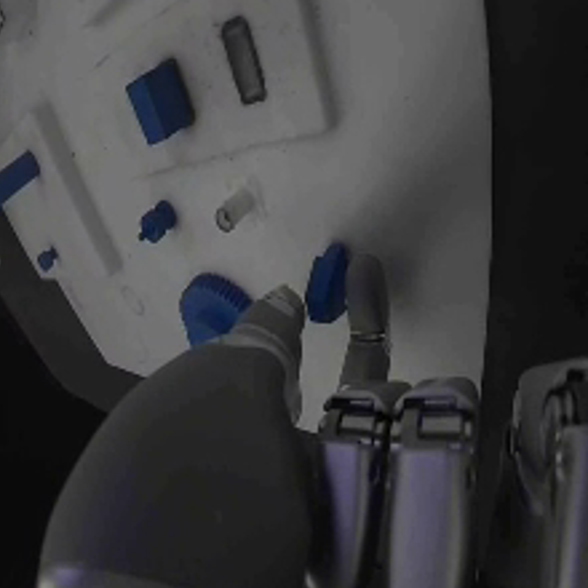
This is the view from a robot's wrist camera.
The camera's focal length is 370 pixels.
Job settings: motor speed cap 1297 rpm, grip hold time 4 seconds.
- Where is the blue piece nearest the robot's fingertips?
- Between the thumb and a finger
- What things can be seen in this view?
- A robot hand, a pale board with a slot and a short post, and several blue pieces of different shapes are in view.
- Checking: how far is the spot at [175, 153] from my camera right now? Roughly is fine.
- Looks like 0.15 metres.
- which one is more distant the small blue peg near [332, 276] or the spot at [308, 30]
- The small blue peg near [332, 276] is farther.
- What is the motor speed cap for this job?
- 1297 rpm
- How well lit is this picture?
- The picture is dim, with dark areas around the edges.
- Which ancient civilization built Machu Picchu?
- The Inca built Machu Picchu in the 15th century.
